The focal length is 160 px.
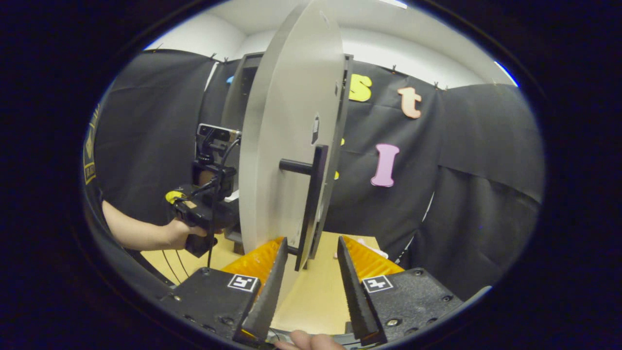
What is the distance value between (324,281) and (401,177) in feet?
2.81

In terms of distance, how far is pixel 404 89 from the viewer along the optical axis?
81.9 cm

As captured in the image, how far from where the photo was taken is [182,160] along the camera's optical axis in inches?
31.37

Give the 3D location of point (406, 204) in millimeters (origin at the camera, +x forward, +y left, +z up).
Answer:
(959, -678, -208)

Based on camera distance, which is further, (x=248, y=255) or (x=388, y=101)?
(x=388, y=101)

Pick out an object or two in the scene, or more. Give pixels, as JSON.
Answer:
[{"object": "handle", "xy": [311, 203]}]

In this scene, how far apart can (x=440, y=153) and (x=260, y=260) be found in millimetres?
1232

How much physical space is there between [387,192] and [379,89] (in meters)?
0.85

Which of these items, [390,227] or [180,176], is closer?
[180,176]

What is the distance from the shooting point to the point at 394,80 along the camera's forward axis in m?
0.82

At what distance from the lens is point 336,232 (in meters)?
1.10

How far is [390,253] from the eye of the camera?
108.1 centimetres

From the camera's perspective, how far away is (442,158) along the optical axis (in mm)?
794

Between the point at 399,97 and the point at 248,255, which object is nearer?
the point at 248,255

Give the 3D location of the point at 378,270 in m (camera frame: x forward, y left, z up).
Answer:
(0.078, -0.043, -0.067)

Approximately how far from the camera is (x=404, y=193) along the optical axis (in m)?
0.95

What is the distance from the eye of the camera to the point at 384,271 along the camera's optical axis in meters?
0.07

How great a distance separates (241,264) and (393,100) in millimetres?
1218
